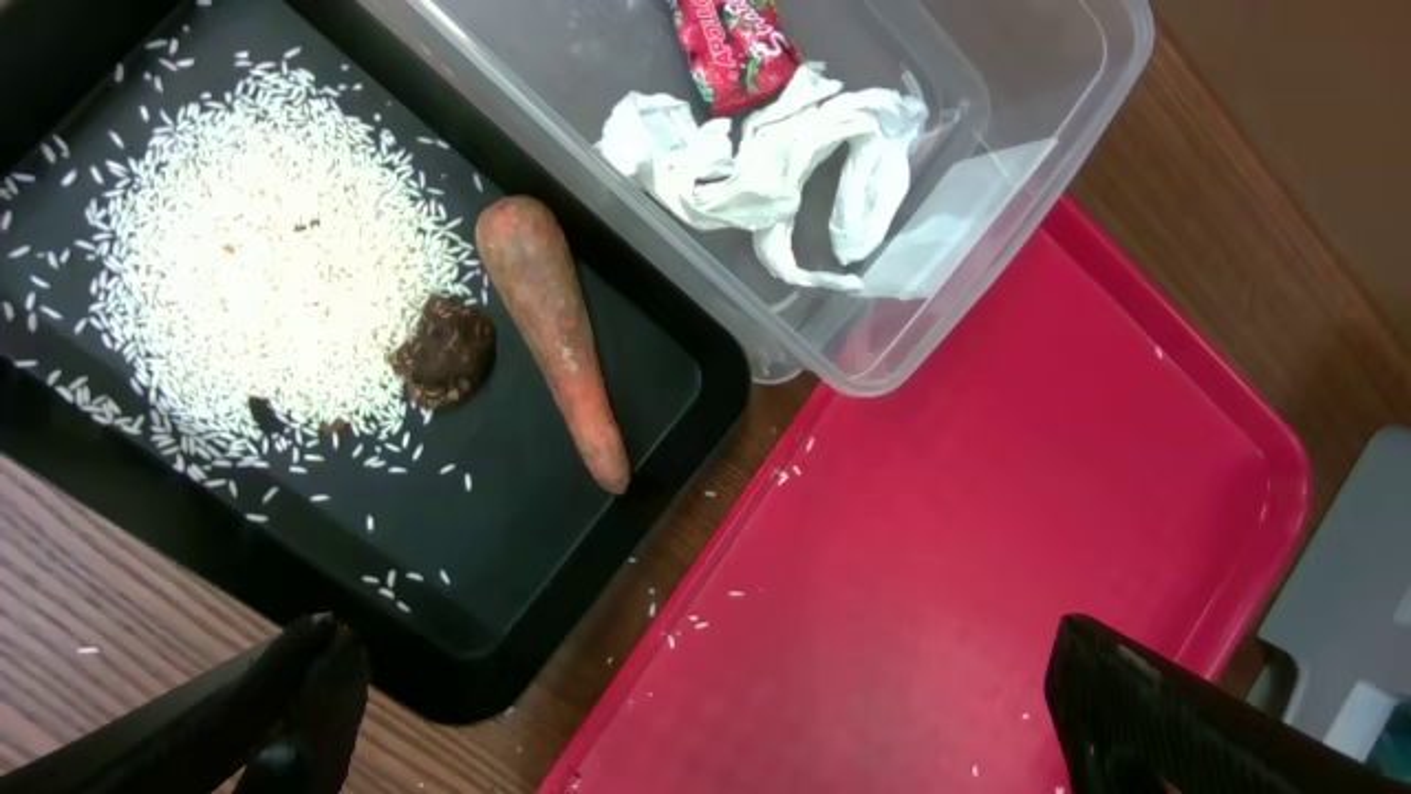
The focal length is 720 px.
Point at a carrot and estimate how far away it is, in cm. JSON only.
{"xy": [556, 331], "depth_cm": 28.0}
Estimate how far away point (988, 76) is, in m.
0.334
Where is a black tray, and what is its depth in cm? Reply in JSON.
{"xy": [638, 464], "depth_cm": 32.1}
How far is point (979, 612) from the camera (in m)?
0.371
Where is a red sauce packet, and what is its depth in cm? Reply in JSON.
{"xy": [733, 45], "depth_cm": 30.6}
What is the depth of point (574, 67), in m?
0.299
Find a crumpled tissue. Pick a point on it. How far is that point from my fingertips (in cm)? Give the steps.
Where the fingertips would meet: at (699, 653), depth ≈ 9.5 cm
Crumpled tissue: at (772, 155), depth ≈ 30.0 cm
Ahead = object depth - fingertip depth = 30.0 - 9.5 = 20.5 cm
Right of the fingertips ≈ 2.9 cm
Down from the fingertips ≈ -13.6 cm
Distance = √(ahead² + right² + down²) = √(20.5² + 2.9² + (-13.6)²) = 24.8 cm
